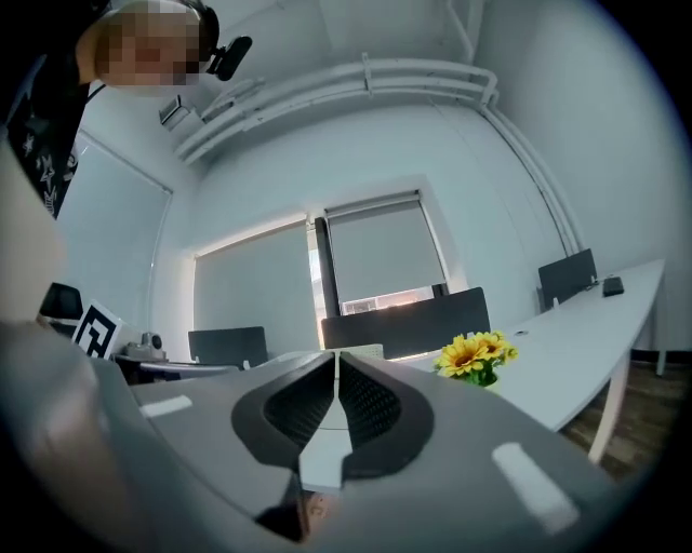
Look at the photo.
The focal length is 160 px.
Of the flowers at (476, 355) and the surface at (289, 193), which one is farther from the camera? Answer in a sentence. I'd go with the surface at (289, 193).
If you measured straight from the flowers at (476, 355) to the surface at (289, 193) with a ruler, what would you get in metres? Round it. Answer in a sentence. I get 1.35m.
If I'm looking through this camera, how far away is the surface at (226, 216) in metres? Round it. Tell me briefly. Approximately 1.25m.
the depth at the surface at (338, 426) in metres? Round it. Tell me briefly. Roughly 0.30m from the viewpoint.
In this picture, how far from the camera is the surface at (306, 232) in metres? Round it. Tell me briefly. 1.16m or so.
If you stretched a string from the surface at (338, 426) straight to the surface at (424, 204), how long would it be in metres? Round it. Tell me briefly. approx 1.26m
